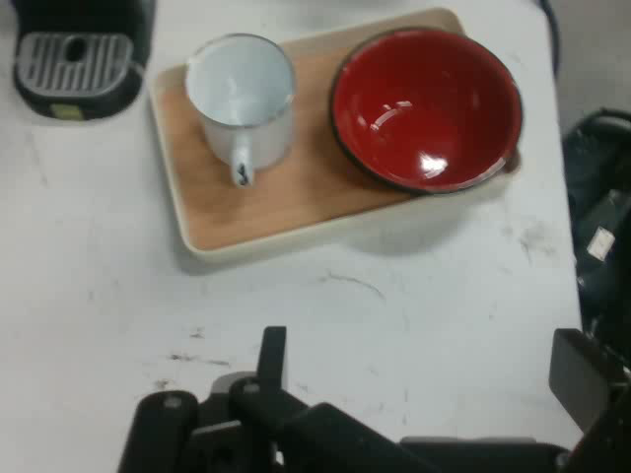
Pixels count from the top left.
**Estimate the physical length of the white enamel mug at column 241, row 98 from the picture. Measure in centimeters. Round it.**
11 centimeters.

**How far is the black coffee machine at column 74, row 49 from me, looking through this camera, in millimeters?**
538 millimeters.

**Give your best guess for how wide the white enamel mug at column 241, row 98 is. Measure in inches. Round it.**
3 inches.

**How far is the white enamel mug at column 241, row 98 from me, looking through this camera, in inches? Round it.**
19 inches.

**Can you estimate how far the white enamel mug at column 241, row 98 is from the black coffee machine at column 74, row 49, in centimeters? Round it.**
17 centimeters.

